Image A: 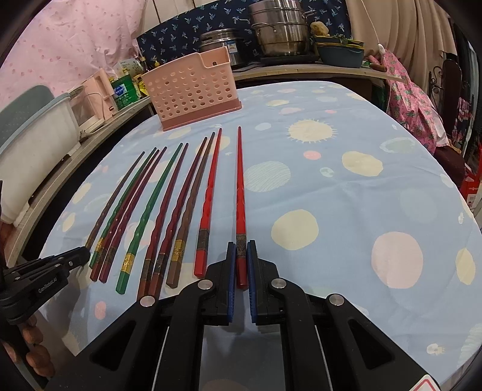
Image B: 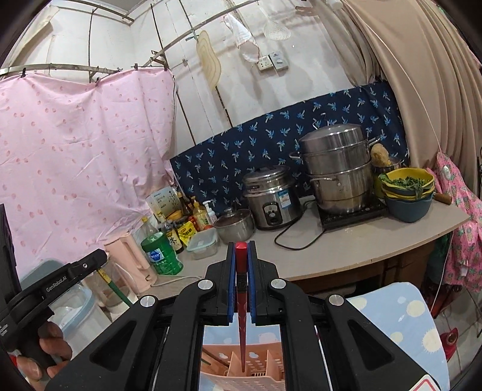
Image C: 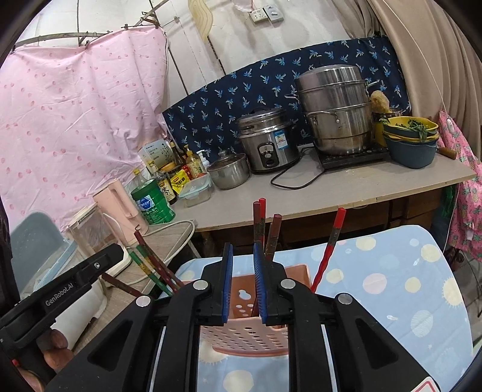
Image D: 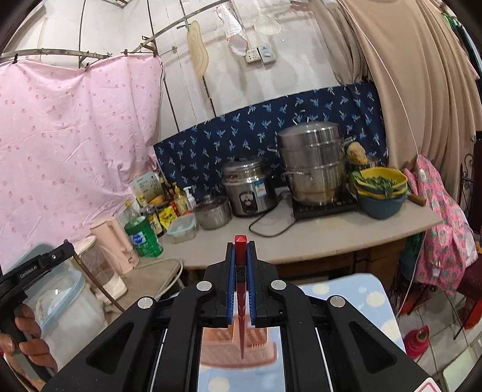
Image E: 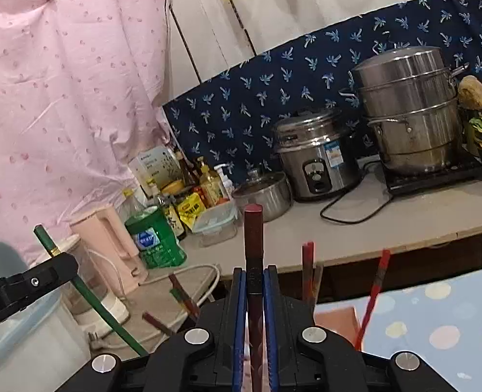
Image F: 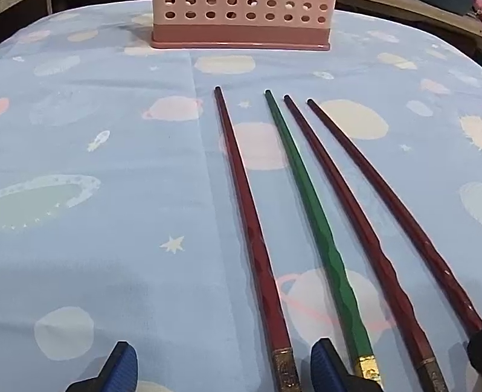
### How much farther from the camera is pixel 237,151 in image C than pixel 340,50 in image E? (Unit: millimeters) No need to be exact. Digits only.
176

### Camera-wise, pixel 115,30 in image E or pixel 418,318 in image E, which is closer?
pixel 418,318 in image E

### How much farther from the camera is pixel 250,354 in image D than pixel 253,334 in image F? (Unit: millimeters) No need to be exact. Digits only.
141

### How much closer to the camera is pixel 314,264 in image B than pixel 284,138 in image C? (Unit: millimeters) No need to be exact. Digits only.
190

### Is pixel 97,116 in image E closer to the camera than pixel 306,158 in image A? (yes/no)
No.

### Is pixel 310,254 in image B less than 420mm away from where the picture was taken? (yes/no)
No.

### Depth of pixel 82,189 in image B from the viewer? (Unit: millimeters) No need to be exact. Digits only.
568

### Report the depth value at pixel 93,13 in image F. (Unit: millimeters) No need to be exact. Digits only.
455

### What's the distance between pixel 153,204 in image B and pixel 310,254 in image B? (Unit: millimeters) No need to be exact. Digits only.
883

